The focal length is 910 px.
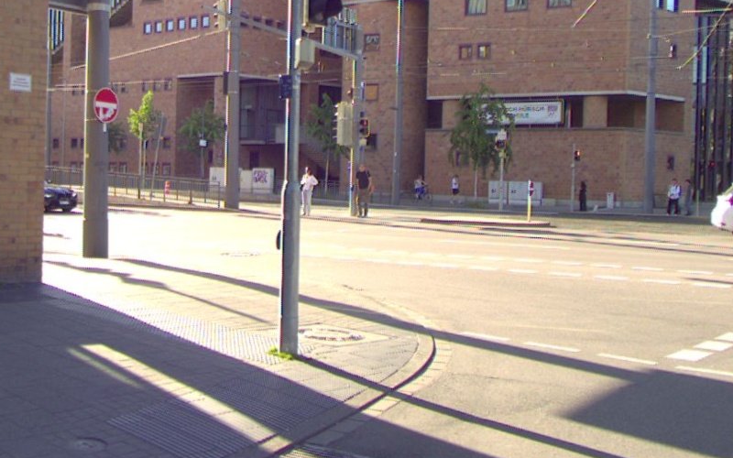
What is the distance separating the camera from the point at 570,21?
57141 millimetres

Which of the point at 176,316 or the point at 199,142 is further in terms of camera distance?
the point at 199,142

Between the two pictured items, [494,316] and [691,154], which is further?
[691,154]

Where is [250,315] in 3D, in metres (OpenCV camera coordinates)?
(-1.20, 0.87, 9.39)

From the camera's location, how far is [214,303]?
9823mm

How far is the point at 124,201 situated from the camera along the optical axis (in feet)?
118

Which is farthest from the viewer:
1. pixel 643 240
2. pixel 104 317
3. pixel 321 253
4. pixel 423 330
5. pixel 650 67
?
pixel 650 67

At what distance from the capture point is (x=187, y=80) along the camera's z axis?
68.6 meters

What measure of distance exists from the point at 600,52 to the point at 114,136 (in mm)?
34618

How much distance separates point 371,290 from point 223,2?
15.3 meters

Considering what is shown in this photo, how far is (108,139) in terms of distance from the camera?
235 feet

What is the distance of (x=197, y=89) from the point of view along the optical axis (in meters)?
69.7

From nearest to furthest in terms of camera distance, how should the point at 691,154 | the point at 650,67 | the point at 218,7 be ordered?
the point at 218,7 → the point at 650,67 → the point at 691,154

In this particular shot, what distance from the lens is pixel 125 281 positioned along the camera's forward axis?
10845mm

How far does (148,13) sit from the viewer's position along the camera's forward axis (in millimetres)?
68916

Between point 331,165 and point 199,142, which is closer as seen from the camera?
point 199,142

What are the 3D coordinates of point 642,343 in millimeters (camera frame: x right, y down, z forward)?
(2457, 1001, 9141)

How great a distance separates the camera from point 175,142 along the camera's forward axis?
67.9m

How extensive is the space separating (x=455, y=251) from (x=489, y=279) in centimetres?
445

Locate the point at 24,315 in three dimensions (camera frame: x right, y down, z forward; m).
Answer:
(-3.19, 0.80, 8.14)

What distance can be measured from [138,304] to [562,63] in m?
51.2

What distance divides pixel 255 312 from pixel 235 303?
55 cm

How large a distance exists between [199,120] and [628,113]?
91.8ft
